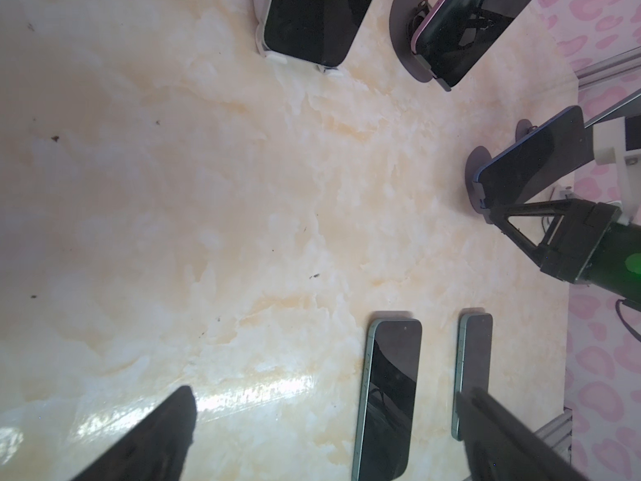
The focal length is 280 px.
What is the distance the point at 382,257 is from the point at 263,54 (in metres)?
0.185

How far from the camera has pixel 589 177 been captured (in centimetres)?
64.3

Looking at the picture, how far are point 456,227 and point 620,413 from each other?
2.017 ft

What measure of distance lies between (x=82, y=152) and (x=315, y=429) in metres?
0.235

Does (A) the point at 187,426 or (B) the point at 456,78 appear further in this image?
(B) the point at 456,78

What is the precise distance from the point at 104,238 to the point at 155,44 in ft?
0.356

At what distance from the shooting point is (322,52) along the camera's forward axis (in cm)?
20.8

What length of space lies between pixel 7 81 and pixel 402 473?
0.395 meters

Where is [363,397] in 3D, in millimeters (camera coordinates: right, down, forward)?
(39, 134, 252)

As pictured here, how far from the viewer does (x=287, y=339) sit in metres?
0.212

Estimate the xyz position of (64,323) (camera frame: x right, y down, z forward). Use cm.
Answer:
(-12.9, 3.9, 14.3)

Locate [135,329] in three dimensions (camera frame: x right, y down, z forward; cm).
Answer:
(-10.4, 4.7, 16.0)

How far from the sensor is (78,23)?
0.147 metres

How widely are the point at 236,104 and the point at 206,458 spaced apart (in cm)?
21.8

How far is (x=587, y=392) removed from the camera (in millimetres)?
604

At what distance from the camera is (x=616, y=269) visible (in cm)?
22.2

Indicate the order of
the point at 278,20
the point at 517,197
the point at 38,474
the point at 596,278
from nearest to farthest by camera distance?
the point at 38,474, the point at 278,20, the point at 596,278, the point at 517,197

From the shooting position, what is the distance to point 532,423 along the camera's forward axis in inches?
19.11

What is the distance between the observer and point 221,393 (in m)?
0.185

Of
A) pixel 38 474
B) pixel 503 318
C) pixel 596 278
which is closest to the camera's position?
pixel 38 474

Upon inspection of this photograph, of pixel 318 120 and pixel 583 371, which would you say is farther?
pixel 583 371

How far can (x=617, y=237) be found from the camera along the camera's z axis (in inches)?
8.81
